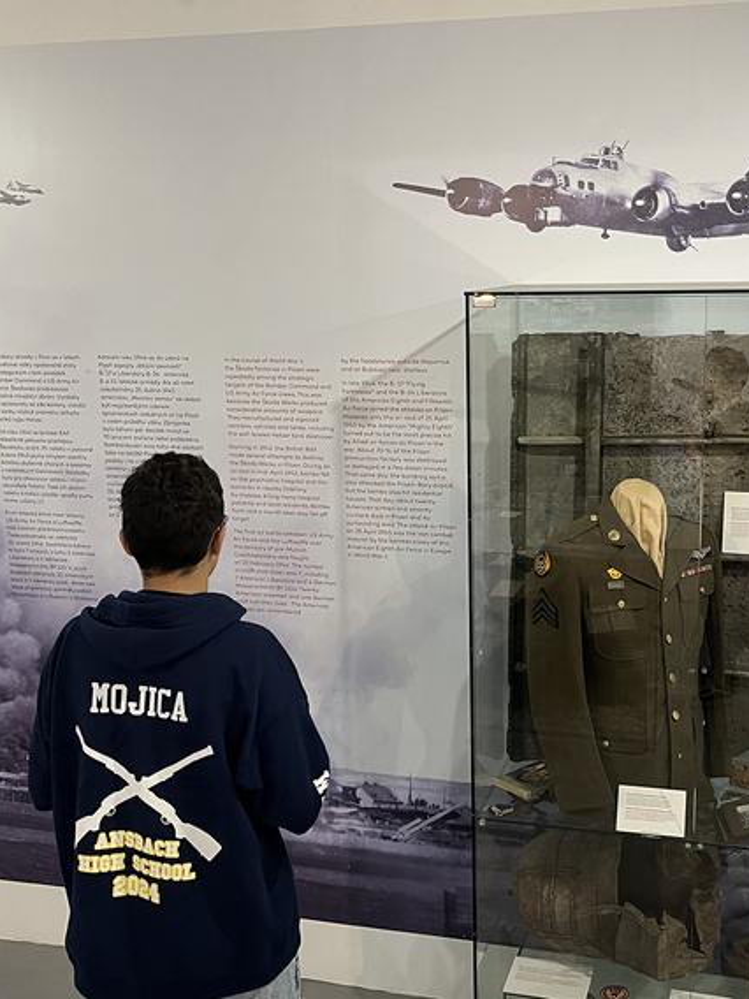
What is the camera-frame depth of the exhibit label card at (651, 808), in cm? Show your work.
Edges: (615, 811), (687, 811)
Physical span parallel to the image plane ≈ 16.1 cm
Apparent span = 687 - 615 = 72 px
Focal length ≈ 1170 px
Depth = focal length * physical span / apparent span = 1170 * 16.1 / 72 = 261.6 cm
